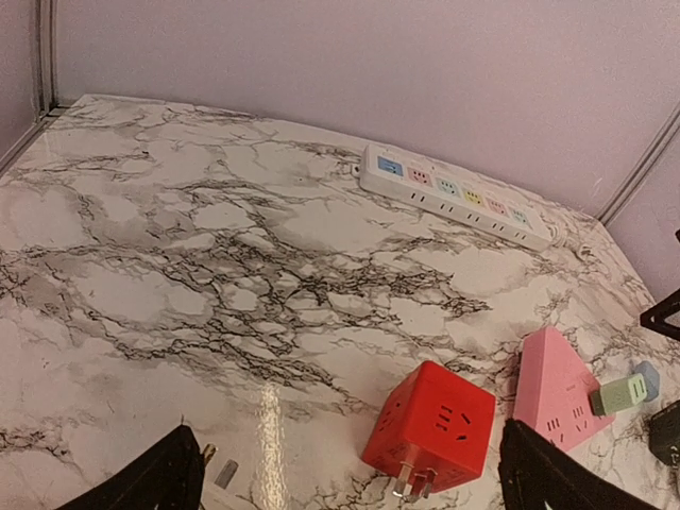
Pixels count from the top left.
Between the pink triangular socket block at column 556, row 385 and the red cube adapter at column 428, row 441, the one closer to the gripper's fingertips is the red cube adapter.
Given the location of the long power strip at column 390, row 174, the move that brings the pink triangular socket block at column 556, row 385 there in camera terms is 127 mm left, 213 mm up and 167 mm forward.
